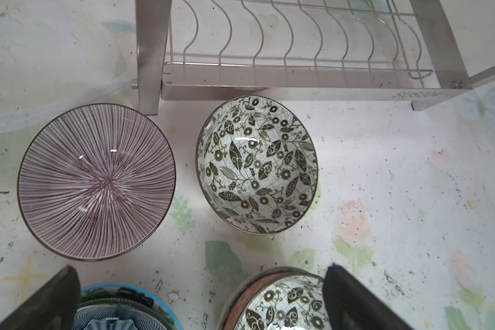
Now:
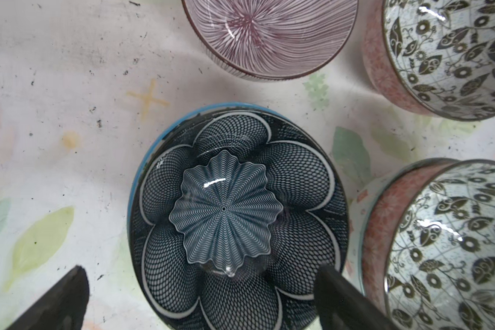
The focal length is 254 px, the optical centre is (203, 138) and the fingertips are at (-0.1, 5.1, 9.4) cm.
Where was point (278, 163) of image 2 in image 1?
[139, 319]
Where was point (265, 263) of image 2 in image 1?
out of view
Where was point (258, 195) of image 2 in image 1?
out of view
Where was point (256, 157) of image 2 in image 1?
[122, 316]
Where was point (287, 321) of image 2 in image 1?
out of view
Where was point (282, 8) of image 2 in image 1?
[134, 164]
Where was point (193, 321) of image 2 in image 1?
out of view
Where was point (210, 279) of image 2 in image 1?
out of view
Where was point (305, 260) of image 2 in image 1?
out of view
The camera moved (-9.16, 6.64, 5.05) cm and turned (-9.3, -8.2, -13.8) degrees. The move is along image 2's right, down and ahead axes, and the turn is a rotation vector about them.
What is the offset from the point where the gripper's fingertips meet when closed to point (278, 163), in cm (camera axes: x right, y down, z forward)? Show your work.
In image 1: (139, 319)
Lens distortion: small
Without the rotation = (139, 319) rotated by (9.3, 8.2, 13.8) degrees = (149, 245)
Parallax in x = 149 - 278 = -129 px
Pixels from centre = 149 - 203 = -54 px
Depth = (focal length * move right - pixels from centre * move ahead) / parallax = (254 * (-9.16) - (-54) * 5.05) / (-129) = (-2326.64 - (-272.7)) / (-129) = -2053.94 / (-129) = 15.9 cm
Right of the camera = (x - centre x) * depth / focal length = (278 - 203) * 15.9 / 254 = 4.7 cm
Down from the camera = (y - centre y) * depth / focal length = (163 - 138) * 15.9 / 254 = 1.6 cm
From the fingertips = (right, down, depth) - fingertips = (4.7, 1.6, 15.9) - (-0.1, 5.1, 9.4) = (4.8, -3.5, 6.5) cm
Between the fingers? no
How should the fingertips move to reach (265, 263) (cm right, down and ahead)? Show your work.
In image 1: out of view, so can't triangulate
Estimated depth ≈ 15.9 cm
Right of the camera ≈ 3.9 cm
Down from the camera ≈ 7.3 cm
From the fingertips = (right, down, depth) - fingertips = (3.9, 7.3, 15.9) - (-0.1, 5.1, 9.4) = (4.0, 2.2, 6.5) cm
Between the fingers? no
